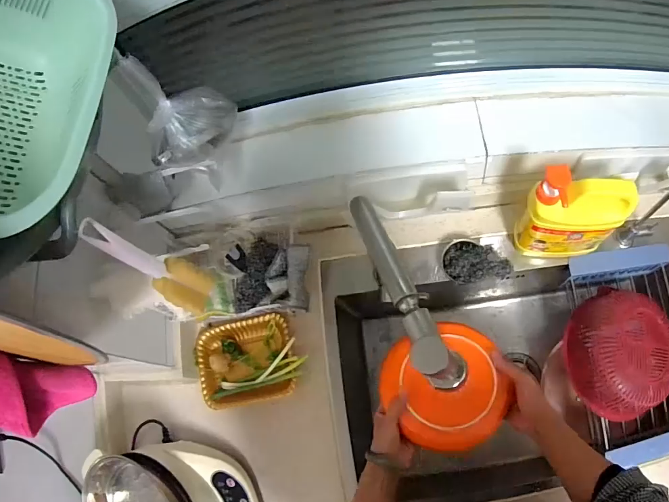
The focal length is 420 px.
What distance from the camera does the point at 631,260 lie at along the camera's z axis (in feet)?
1.982

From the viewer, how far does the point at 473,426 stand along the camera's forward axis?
518mm

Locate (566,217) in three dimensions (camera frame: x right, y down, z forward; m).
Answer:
(0.298, -0.048, 0.480)

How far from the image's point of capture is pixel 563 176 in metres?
0.429

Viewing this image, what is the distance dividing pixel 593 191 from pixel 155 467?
87.0cm

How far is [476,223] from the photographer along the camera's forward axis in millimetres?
682

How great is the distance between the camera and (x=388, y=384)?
0.564 metres

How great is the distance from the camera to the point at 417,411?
0.534m

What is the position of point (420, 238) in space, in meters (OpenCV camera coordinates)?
(0.143, -0.022, 0.685)

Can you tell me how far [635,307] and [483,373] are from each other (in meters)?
0.307

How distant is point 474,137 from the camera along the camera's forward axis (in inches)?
23.78

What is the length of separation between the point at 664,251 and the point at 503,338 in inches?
14.83

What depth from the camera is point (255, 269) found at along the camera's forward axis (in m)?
0.670

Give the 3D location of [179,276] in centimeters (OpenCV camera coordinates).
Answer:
(-16.6, 2.3, 42.0)

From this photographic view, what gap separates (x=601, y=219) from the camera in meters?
0.466
